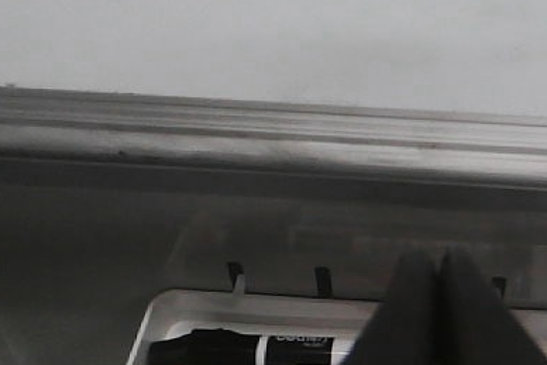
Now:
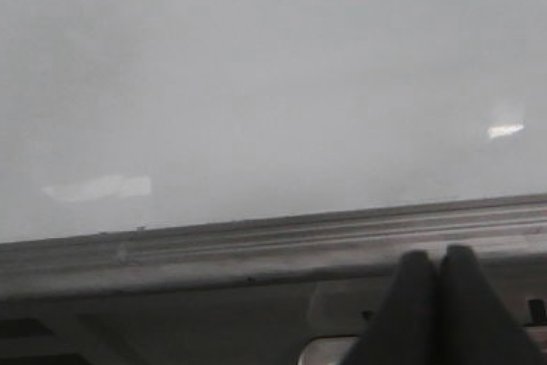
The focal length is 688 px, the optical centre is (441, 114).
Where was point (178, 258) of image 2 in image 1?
[45, 120]
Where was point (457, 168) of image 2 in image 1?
[364, 75]
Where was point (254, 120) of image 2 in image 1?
out of view
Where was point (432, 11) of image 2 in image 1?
out of view
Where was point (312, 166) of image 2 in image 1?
[214, 50]
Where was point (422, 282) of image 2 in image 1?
on the gripper
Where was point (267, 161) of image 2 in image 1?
[167, 36]
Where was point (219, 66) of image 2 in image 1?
out of view
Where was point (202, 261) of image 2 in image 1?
[72, 127]
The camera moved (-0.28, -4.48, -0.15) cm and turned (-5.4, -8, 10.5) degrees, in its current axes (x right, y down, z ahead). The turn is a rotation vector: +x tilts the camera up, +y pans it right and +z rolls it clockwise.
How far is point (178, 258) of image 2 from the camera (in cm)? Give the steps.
Same point in image 1: (45, 120)
Lens distortion: small
With the camera's turn undone = (45, 120) rotated by (5.4, 8, -10.5) degrees = (165, 116)
Disparity in y = 116 - 258 = -142 px
Pixels from centre = 116 - 114 = 2 px
Depth = (focal length * move down - pixels from centre * move ahead) / disparity = (688 * (-4.48) - 2 * (-0.15)) / (-142) = (-3082.24 - (-0.3)) / (-142) = -3081.94 / (-142) = 21.7 cm
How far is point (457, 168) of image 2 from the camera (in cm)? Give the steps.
Same point in image 1: (364, 75)
Lens distortion: small
With the camera's turn undone = (364, 75) rotated by (5.4, 8, -10.5) degrees = (448, 16)
Disparity in y = 16 - 168 = -152 px
Pixels from centre = 16 - 114 = -98 px
Depth = (focal length * move down - pixels from centre * move ahead) / disparity = (688 * (-4.48) - (-98) * (-0.15)) / (-152) = (-3082.24 - 14.7) / (-152) = -3096.94 / (-152) = 20.4 cm
